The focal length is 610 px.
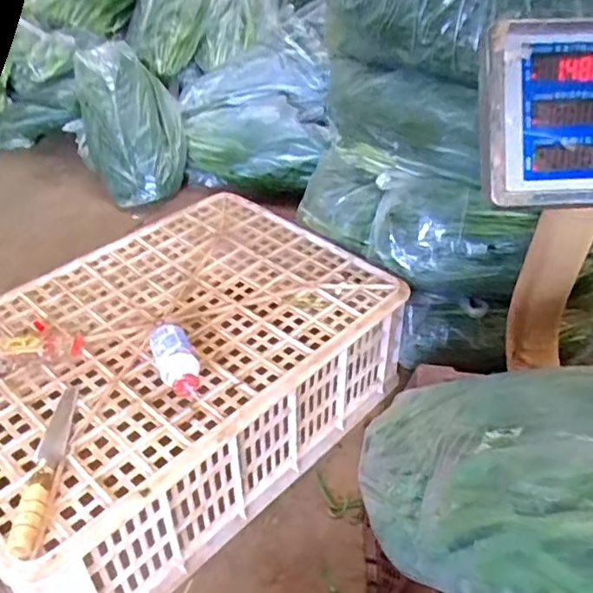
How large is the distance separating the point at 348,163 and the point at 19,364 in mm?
550

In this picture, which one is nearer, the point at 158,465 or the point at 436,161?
the point at 158,465

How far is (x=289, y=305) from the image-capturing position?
80.4 cm

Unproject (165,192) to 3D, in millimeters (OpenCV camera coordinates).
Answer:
(-285, -225, 1314)

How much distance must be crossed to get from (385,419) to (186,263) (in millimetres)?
480

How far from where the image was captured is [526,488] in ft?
0.929

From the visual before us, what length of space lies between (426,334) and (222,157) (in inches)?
28.08

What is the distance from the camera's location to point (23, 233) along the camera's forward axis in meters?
1.332

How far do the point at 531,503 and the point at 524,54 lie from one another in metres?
0.371

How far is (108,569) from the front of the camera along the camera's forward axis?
602 mm

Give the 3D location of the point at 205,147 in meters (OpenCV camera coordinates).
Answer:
(-0.209, -0.339, 1.380)

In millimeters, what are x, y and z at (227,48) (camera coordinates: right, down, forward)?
(-174, -626, 1531)

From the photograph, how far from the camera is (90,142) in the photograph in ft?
4.525

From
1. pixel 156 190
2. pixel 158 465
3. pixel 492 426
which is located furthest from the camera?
pixel 156 190

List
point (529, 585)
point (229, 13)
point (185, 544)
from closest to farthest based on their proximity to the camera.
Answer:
point (529, 585), point (185, 544), point (229, 13)

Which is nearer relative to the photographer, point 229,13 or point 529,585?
point 529,585

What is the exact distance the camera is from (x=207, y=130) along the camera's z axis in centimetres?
139.0

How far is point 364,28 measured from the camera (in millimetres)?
807

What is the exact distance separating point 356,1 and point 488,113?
41.0 centimetres

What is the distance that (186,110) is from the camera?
56.25 inches

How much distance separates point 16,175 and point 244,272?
34.36 inches

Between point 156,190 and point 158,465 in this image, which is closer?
point 158,465

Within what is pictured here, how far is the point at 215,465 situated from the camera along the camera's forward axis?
2.183 feet
